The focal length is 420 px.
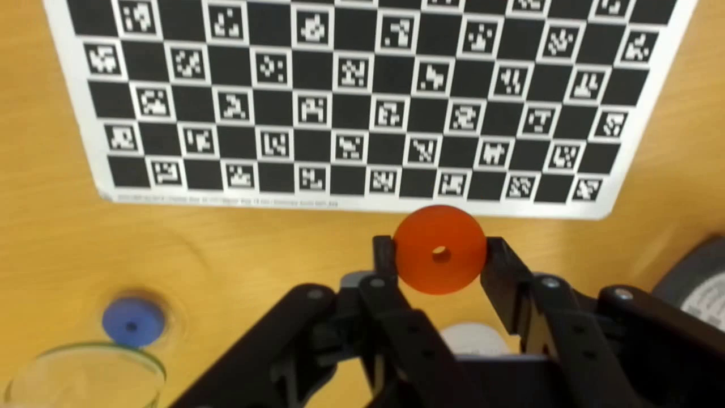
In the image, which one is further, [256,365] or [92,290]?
[92,290]

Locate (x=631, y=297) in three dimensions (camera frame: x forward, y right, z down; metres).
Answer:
(0.116, 0.074, 0.025)

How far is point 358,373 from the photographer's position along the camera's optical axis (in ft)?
1.026

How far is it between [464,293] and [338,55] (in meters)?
0.174

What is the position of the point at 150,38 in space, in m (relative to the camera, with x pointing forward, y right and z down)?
(0.195, -0.100, -0.079)

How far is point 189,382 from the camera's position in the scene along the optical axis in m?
0.311

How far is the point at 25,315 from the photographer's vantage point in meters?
0.278

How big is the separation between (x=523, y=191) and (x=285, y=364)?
0.623 feet

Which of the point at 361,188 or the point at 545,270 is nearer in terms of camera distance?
the point at 361,188

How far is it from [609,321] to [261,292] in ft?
0.698

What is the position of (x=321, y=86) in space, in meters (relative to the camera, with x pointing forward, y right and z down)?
(0.208, -0.021, -0.060)

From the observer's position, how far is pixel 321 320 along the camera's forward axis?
0.364 ft

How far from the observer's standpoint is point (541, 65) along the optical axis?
8.14 inches

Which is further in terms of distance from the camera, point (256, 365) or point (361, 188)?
point (361, 188)

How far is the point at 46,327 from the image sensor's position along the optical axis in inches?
11.15

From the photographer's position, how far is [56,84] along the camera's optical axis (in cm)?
21.5

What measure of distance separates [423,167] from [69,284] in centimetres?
23.7

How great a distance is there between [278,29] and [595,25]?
150 millimetres

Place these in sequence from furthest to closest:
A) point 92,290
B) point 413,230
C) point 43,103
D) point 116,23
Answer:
point 92,290, point 43,103, point 116,23, point 413,230

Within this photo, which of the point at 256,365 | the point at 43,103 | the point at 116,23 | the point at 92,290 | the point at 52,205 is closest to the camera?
the point at 256,365

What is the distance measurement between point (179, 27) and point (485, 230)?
20.1cm

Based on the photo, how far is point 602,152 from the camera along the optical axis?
232 mm

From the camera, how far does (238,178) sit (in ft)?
0.759
